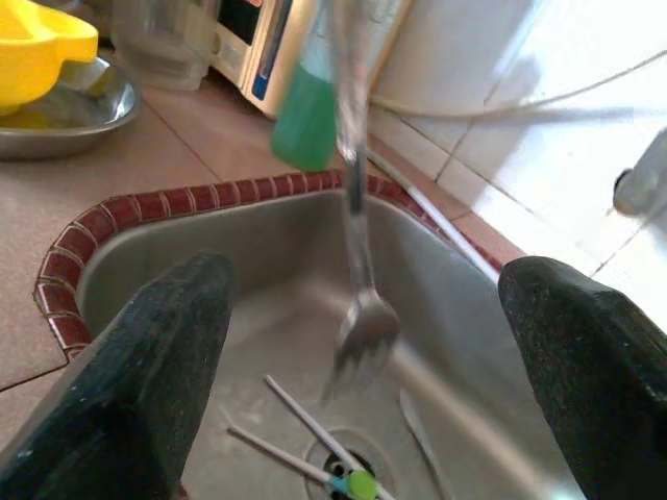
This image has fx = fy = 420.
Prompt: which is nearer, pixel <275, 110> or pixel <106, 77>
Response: Pixel <106, 77>

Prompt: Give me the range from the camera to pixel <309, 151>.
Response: 36.2cm

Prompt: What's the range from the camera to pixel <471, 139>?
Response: 44.2cm

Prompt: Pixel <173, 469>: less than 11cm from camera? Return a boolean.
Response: True

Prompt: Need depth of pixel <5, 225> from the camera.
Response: 20.4cm

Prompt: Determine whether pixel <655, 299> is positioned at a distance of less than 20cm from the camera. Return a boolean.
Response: False

